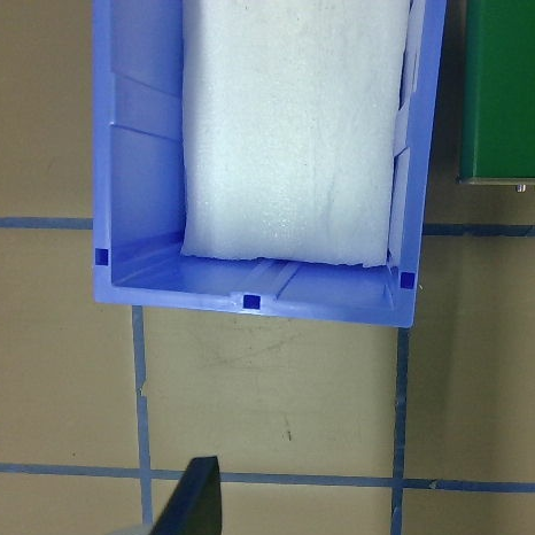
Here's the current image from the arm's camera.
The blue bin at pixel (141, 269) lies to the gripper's left.
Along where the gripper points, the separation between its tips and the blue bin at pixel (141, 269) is 211 mm.
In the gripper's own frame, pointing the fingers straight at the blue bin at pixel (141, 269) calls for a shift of 148 mm to the left and 40 mm up.
